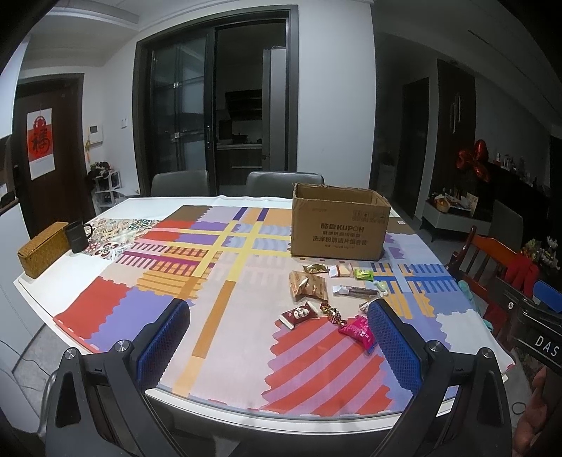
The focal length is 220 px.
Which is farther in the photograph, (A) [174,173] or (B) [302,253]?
(A) [174,173]

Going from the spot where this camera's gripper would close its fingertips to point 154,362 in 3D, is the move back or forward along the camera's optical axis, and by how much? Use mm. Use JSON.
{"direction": "back", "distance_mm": 65}

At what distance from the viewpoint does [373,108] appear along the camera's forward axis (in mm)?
1299

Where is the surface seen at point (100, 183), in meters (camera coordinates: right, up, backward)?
(-1.844, 0.577, -1.618)

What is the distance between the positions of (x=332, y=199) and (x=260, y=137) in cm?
340.0

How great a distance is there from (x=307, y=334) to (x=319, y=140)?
4.866ft

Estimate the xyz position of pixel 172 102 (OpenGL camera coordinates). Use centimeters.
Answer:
(-97.5, 125.2, -152.2)

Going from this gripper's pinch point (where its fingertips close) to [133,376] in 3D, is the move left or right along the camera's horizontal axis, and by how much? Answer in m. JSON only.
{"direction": "left", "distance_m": 0.051}

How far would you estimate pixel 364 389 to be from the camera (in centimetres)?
23.3

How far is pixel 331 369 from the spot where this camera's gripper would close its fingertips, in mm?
224

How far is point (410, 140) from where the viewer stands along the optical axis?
2671mm

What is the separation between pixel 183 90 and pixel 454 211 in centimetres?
310.6

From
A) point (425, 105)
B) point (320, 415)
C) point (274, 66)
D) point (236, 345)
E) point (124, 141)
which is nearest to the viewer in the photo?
point (320, 415)

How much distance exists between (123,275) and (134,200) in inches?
30.83

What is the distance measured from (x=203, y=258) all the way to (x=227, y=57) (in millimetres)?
3774

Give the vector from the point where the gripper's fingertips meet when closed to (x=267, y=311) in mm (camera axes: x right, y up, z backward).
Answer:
(-20, -97, -249)

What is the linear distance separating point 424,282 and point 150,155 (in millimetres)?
2336

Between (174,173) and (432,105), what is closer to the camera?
(174,173)

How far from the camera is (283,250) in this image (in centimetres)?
57.0

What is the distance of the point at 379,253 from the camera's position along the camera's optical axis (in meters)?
0.51

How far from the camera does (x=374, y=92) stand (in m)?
1.23

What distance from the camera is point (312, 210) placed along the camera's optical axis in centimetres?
47.4

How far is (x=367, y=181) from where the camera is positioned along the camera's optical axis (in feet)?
5.20

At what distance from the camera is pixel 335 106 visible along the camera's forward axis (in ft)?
4.40

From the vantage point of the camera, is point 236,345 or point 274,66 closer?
point 236,345

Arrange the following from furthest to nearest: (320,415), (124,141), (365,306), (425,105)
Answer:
(425,105) > (124,141) > (365,306) > (320,415)

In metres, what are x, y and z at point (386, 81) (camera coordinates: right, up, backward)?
(1.889, 2.760, -2.682)
